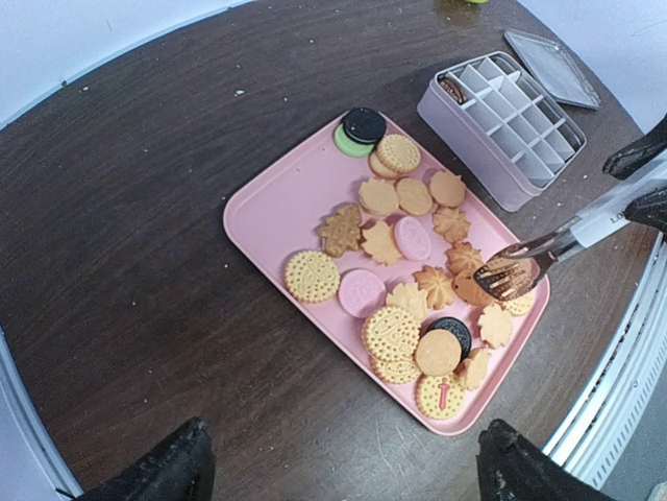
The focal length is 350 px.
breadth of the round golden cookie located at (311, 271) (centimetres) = 5
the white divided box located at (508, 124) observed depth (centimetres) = 39
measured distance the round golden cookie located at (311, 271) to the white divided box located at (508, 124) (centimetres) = 31
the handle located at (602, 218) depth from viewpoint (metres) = 0.17
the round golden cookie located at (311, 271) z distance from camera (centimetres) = 30
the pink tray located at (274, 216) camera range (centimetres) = 32
